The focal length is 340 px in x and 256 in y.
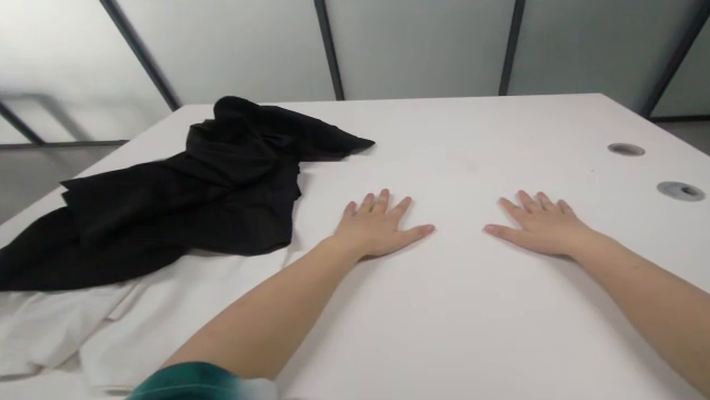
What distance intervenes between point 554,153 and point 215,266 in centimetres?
63.5

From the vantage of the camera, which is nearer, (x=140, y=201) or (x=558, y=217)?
(x=558, y=217)

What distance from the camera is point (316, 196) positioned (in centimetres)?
58.8

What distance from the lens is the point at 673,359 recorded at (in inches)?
10.68

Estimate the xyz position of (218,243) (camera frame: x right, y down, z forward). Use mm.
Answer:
(-172, 75, 487)

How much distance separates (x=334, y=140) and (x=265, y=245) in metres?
0.323

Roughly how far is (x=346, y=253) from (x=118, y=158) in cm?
68.6

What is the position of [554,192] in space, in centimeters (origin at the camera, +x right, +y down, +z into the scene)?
(33.3, -1.6, 52.3)

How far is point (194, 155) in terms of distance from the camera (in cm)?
61.2

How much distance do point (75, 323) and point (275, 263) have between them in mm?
197

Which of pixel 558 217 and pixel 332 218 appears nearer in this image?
pixel 558 217

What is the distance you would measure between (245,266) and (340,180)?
252 mm

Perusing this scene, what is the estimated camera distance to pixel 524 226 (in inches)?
17.50

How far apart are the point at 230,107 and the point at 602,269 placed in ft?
2.166

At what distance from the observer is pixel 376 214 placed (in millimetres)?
501

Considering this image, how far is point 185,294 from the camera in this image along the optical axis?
16.92 inches

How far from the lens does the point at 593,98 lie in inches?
34.11

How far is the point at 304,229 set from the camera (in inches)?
20.41

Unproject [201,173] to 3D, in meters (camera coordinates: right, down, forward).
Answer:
(-0.233, -0.056, 0.586)

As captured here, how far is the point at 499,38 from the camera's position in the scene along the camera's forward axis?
1.772m
